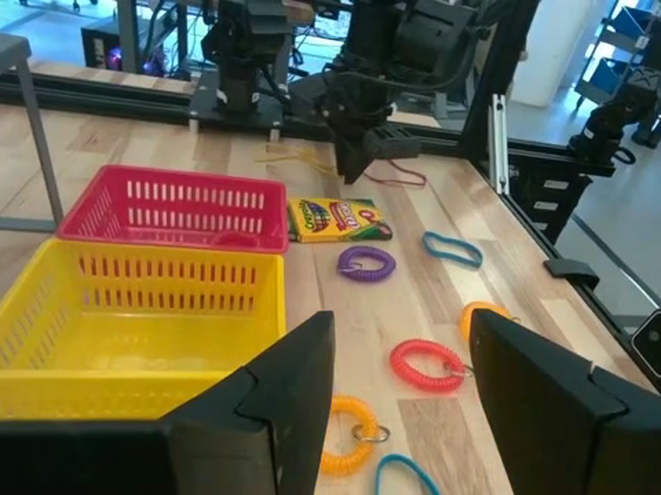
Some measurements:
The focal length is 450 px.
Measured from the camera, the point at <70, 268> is 31.1 centimetres away.
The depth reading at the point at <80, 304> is 32.3 centimetres.
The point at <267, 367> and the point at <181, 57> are 307.5 centimetres apart.
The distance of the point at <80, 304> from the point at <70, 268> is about 2.8 centimetres.
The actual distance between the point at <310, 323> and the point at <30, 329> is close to 24.7 centimetres.
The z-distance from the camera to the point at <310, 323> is 9.5 centimetres.
